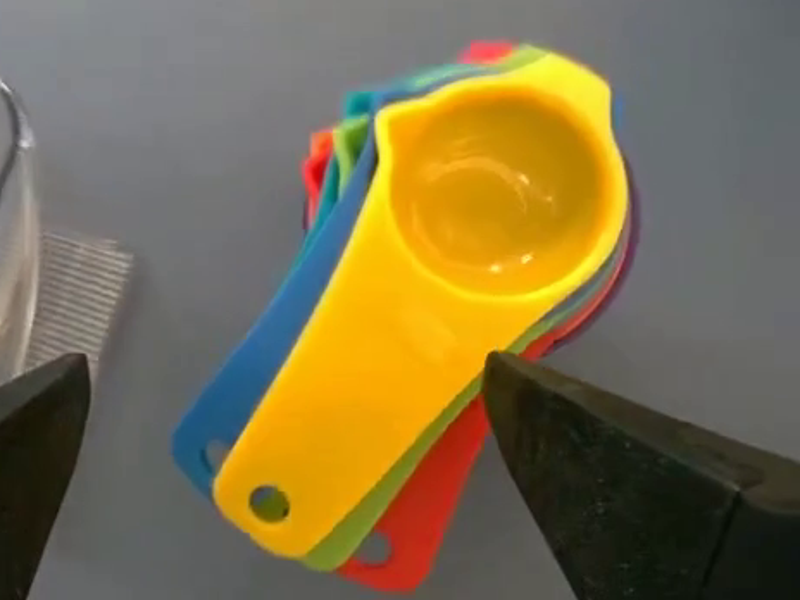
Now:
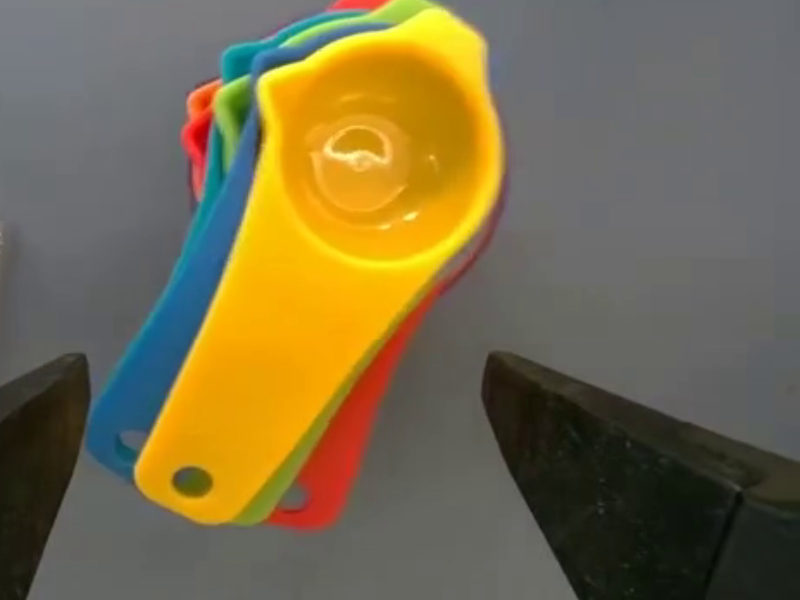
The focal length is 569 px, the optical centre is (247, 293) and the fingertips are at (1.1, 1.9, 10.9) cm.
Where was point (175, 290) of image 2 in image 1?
[275, 307]
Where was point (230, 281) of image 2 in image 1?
[329, 300]
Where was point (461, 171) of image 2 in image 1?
[581, 217]
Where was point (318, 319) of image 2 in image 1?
[418, 348]
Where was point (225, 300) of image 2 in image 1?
[322, 318]
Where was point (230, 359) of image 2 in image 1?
[322, 378]
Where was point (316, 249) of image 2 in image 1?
[421, 275]
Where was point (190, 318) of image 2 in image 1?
[287, 334]
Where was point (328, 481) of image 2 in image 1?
[412, 535]
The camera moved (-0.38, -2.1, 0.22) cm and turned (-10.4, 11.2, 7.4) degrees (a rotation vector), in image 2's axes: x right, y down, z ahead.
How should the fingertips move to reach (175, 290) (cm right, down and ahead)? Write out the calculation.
In image 1: (275, 307)
Lens distortion: small
Corrected for the turn = (275, 307) rotated by (10.4, -11.2, -7.4) degrees = (158, 206)
Shift in y = 206 - 290 = -84 px
Pixels from centre = 206 - 293 = -87 px
Depth = (focal length * move down - pixels from centre * move ahead) / shift = (569 * (-2.1) - (-87) * 0.22) / (-84) = (-1194.9 - (-19.14)) / (-84) = -1175.76 / (-84) = 14.0 cm
Right of the camera = (x - centre x) * depth / focal length = (175 - 247) * 14.0 / 569 = -1.8 cm
Down from the camera = (y - centre y) * depth / focal length = (290 - 293) * 14.0 / 569 = -0.1 cm
Offset = (right, down, depth) - fingertips = (-1.8, -0.1, 14.0) - (1.1, 1.9, 10.9) = (-2.9, -2.0, 3.1) cm
If I closed now, would that point be between the fingertips? no
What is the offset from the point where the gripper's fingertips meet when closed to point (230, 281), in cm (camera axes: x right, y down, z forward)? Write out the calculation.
In image 1: (329, 300)
Lens distortion: small
Corrected for the turn = (329, 300) rotated by (10.4, -11.2, -7.4) degrees = (211, 193)
Shift in y = 193 - 281 = -88 px
Pixels from centre = 193 - 293 = -100 px
Depth = (focal length * move down - pixels from centre * move ahead) / shift = (569 * (-2.1) - (-100) * 0.22) / (-88) = (-1194.9 - (-22)) / (-88) = -1172.9 / (-88) = 13.3 cm
Right of the camera = (x - centre x) * depth / focal length = (230 - 247) * 13.3 / 569 = -0.4 cm
Down from the camera = (y - centre y) * depth / focal length = (281 - 293) * 13.3 / 569 = -0.3 cm
Offset = (right, down, depth) - fingertips = (-0.4, -0.3, 13.3) - (1.1, 1.9, 10.9) = (-1.5, -2.2, 2.4) cm
If I closed now, would that point be between the fingertips? no
